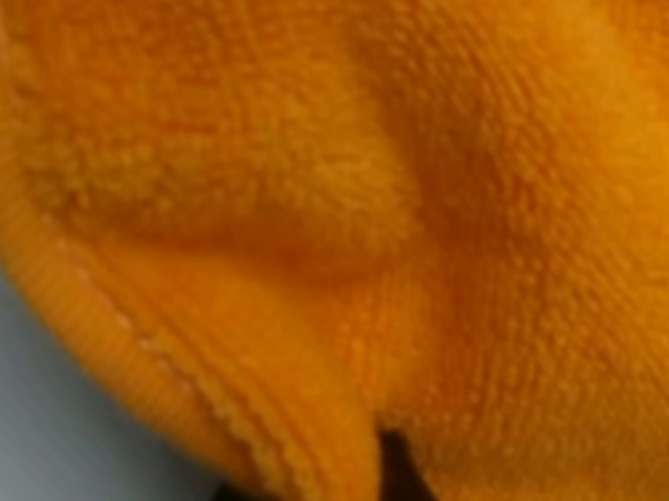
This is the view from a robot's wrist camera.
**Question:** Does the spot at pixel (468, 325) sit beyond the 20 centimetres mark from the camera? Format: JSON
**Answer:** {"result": false}

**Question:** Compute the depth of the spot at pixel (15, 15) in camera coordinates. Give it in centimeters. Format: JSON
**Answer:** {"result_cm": 9.3}

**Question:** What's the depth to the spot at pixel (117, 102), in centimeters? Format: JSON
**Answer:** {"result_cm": 9.5}

